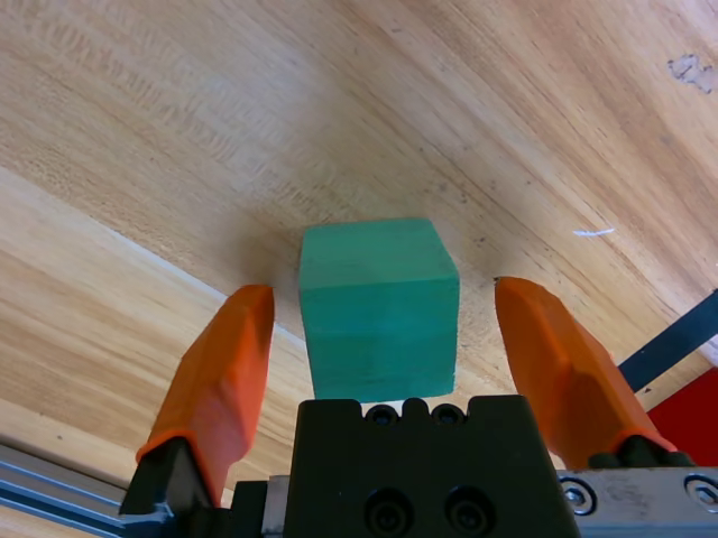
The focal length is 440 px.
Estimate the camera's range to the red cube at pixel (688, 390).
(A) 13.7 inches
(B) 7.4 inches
(B)
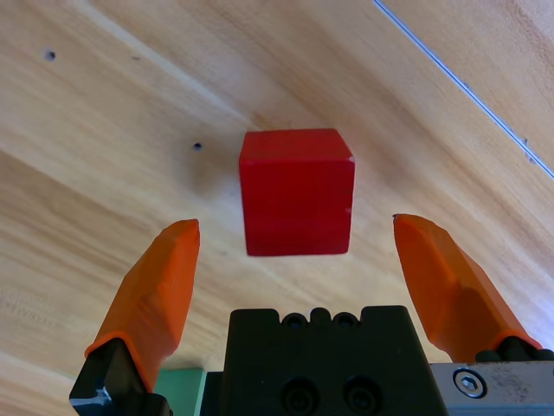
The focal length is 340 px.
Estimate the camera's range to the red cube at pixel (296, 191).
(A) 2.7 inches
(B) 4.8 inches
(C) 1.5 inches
(B)
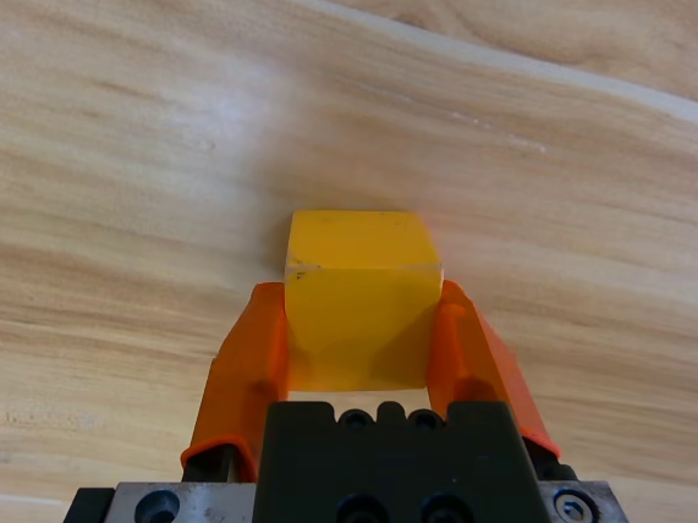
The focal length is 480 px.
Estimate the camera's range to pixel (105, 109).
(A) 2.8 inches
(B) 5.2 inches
(B)
